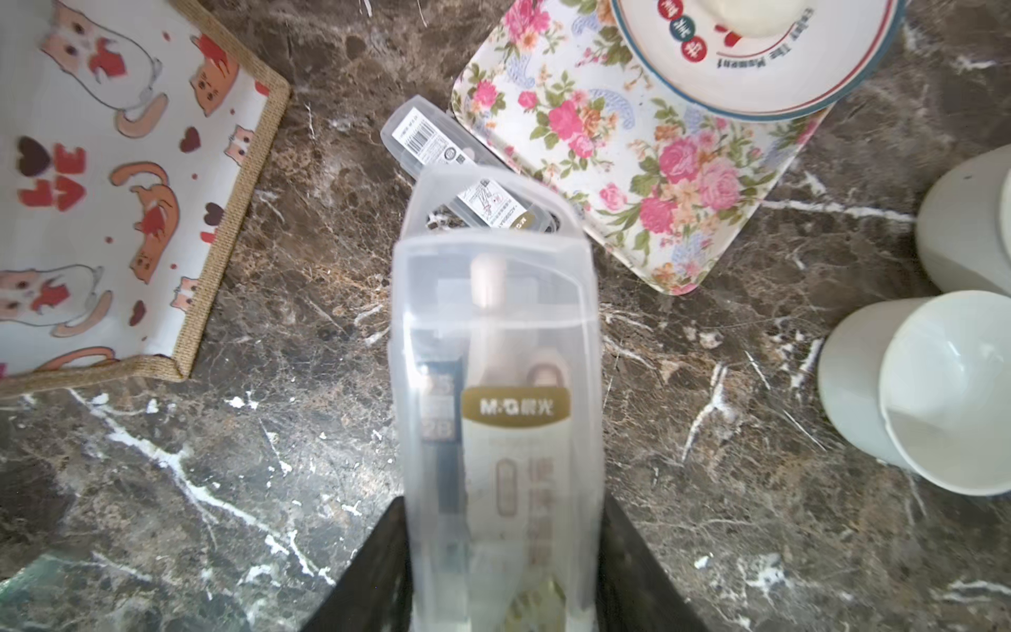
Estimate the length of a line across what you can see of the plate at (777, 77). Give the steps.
Physical span ≈ 15.5 cm
Edge pixels: (642, 60), (879, 60)
Apparent span = 879 - 642 = 237 px
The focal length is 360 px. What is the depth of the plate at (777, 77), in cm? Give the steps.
Distance = focal length · physical span / apparent span = 360 · 15.5 / 237 = 23.5 cm
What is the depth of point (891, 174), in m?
0.257
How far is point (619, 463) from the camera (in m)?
0.254
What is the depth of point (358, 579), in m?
0.067
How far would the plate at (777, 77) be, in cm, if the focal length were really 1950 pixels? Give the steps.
Distance = focal length · physical span / apparent span = 1950 · 15.5 / 237 = 127.5 cm
